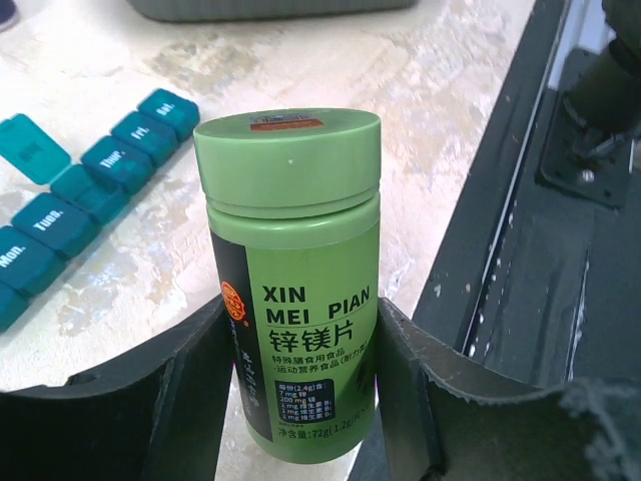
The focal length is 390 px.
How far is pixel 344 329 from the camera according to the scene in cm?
10.9

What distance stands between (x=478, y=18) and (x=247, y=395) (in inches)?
18.65

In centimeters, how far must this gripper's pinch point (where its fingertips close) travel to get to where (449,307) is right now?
15.0

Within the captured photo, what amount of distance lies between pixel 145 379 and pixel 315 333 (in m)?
0.04

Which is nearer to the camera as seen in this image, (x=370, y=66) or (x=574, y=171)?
(x=574, y=171)

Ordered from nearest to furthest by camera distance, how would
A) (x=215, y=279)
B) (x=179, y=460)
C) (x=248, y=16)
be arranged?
(x=179, y=460)
(x=215, y=279)
(x=248, y=16)

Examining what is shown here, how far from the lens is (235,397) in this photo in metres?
0.22

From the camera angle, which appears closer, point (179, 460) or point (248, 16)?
point (179, 460)

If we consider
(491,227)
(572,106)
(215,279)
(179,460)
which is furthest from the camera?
(572,106)

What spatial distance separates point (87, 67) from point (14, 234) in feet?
0.60

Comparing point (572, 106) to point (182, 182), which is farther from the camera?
point (572, 106)

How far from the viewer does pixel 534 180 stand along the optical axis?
322mm

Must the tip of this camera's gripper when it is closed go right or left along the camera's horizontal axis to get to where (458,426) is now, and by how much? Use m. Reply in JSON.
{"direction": "right", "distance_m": 0.028}

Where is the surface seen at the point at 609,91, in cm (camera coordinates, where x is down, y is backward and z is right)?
(-12.1, -30.8, 22.5)

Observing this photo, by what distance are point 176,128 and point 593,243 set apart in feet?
1.07

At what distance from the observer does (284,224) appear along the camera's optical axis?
3.58 inches

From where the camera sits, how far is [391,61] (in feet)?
1.25

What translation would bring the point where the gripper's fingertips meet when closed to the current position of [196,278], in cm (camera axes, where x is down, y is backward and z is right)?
(-0.2, -10.6, -7.7)

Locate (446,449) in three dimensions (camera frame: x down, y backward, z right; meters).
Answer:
(0.034, -0.064, 0.020)

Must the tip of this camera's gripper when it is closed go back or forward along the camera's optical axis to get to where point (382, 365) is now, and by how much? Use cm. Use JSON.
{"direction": "back", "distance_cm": 1.9}

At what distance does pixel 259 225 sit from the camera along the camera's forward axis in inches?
3.60

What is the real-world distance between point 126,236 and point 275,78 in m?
0.19

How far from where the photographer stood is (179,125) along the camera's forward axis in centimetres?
29.1

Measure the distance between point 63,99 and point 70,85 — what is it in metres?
0.02

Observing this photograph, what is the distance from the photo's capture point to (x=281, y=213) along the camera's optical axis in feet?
0.29

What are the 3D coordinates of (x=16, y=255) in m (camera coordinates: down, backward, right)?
(0.007, -0.225, -0.181)

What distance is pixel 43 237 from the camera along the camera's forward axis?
232mm
